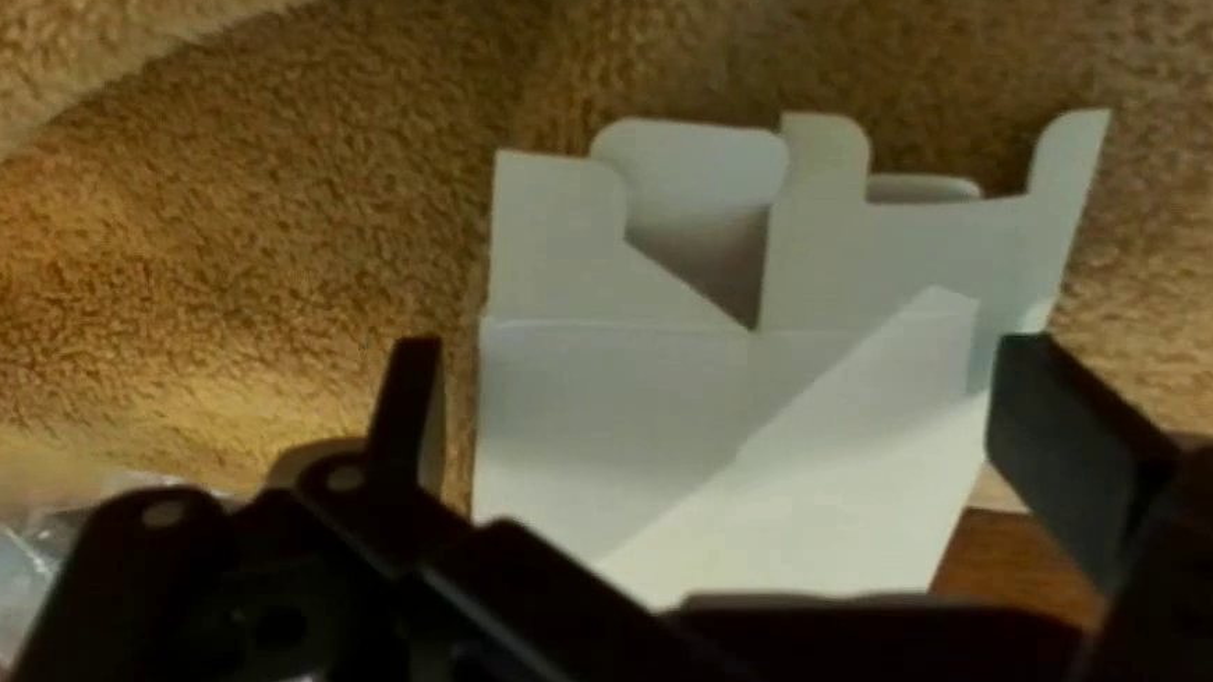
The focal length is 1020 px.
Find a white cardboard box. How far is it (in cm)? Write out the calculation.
Position in the image: (608, 421)
Edges: (478, 363), (995, 356)
Span in pixels = sqrt((995 - 478)**2 + (363 - 356)**2) = 517 px
Actual span ~ 7.9 cm
Depth = focal length * actual span / span in pixels = 1020 * 7.9 / 517 = 15.6 cm
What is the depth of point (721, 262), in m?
0.153
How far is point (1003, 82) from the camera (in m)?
0.151
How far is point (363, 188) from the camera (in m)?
0.172
